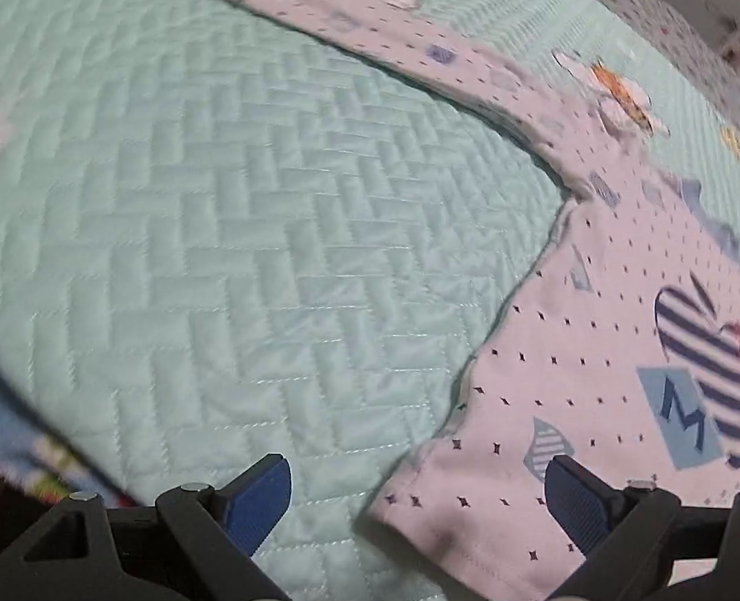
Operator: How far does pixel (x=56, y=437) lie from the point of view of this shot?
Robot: approx. 15.0 centimeters
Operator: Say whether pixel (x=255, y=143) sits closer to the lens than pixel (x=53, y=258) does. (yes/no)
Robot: no
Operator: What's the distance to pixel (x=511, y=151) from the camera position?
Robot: approx. 33.4 centimeters
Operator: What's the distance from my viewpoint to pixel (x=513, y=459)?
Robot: approx. 19.8 centimeters
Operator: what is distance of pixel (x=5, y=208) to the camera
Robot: approx. 17.4 centimeters
